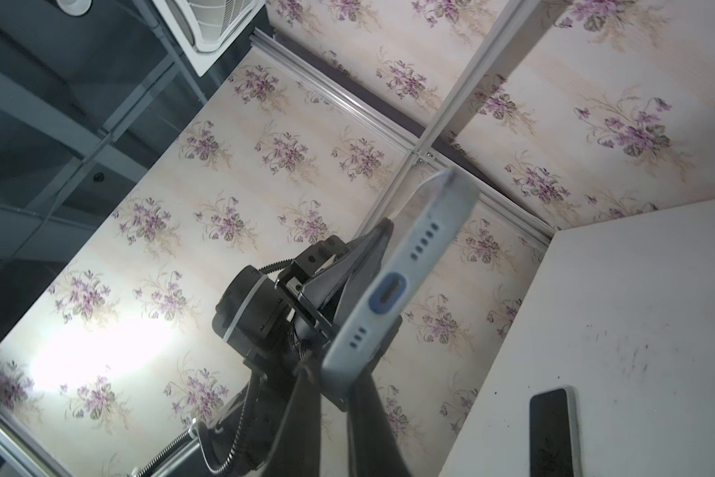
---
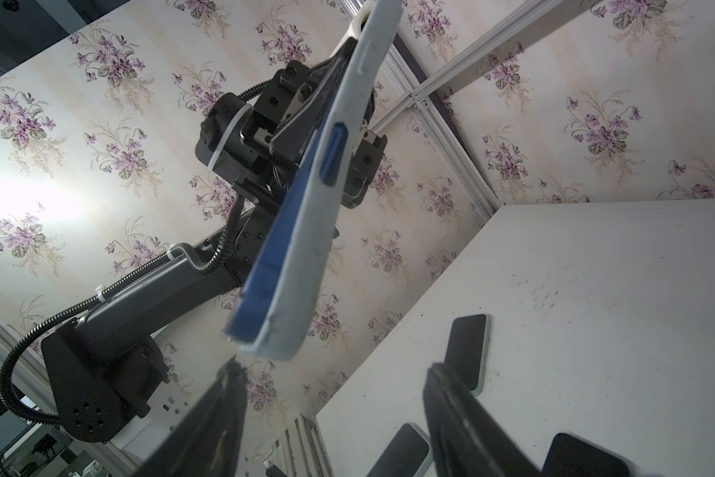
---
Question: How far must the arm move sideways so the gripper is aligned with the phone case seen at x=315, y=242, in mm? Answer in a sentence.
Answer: Centering the tool tip on the phone case seen at x=315, y=242 calls for a sideways translation of 3 mm to the left.

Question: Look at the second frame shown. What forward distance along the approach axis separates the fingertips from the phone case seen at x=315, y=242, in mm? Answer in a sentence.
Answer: Ignoring sideways offset, the phone case seen at x=315, y=242 is ahead of the fingertips along the gripper's pointing direction by 7 mm.

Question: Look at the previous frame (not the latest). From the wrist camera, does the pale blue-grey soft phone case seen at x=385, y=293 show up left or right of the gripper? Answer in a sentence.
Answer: The pale blue-grey soft phone case seen at x=385, y=293 lies to the gripper's right.

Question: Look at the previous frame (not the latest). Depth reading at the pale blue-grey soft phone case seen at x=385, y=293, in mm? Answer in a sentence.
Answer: Along the camera's viewing axis, the pale blue-grey soft phone case seen at x=385, y=293 is 81 mm out.

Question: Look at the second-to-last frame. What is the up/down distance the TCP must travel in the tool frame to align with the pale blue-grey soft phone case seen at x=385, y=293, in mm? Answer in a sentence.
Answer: Aligning the fingers with the pale blue-grey soft phone case seen at x=385, y=293, as seen in the wrist camera, takes a vertical move of 31 mm up.

